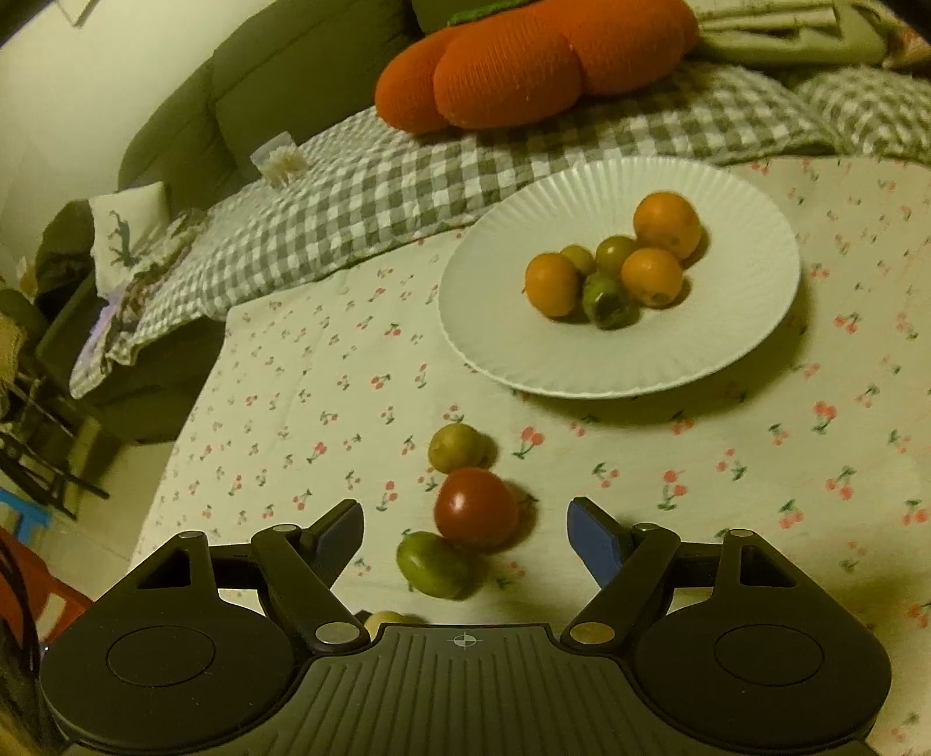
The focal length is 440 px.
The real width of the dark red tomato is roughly 4 centimeters.
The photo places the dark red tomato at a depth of 18 centimeters.
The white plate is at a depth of 19 centimeters.
